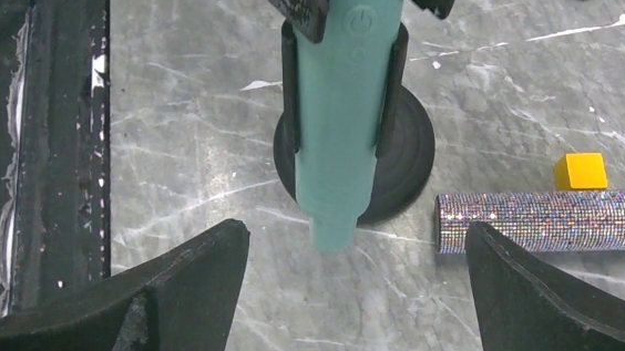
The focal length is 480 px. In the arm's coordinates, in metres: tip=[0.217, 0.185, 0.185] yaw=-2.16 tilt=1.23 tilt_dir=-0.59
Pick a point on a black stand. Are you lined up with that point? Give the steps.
Black stand: pixel (406, 130)
Going straight down, the gripper lands at: (367, 297)
Offset right in the image ≈ 0.029 m
Offset up in the image ≈ 0.115 m
Image right, in the arm's axes = (cos(yaw), sin(yaw)) = (cos(-2.16), sin(-2.16)) = (-0.556, -0.831)
Image up, in the arm's axes = (-sin(yaw), cos(yaw)) = (0.831, -0.556)
Move = offset right × image right + offset up × image up = 0.029 × (-0.556, -0.831) + 0.115 × (0.831, -0.556) = (0.079, -0.088) m
Goal = tip + move = (0.217, 0.185) + (0.079, -0.088) = (0.296, 0.097) m
Length of the move = √(0.079² + (-0.088)²) = 0.118 m
Lined up (within 0.02 m)? 0.118 ≥ 0.02, so no
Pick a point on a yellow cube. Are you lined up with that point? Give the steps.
Yellow cube: pixel (579, 168)
Going straight down, the gripper lands at: (367, 297)
Offset right in the image ≈ 0.142 m
Offset up in the image ≈ 0.079 m
Image right, in the arm's axes = (cos(yaw), sin(yaw)) = (cos(-2.16), sin(-2.16)) = (-0.556, -0.831)
Image up, in the arm's axes = (-sin(yaw), cos(yaw)) = (0.831, -0.556)
Move = offset right × image right + offset up × image up = 0.142 × (-0.556, -0.831) + 0.079 × (0.831, -0.556) = (-0.013, -0.162) m
Goal = tip + move = (0.217, 0.185) + (-0.013, -0.162) = (0.204, 0.023) m
Length of the move = √((-0.013)² + (-0.162)²) = 0.163 m
Lined up (within 0.02 m)? 0.163 ≥ 0.02, so no
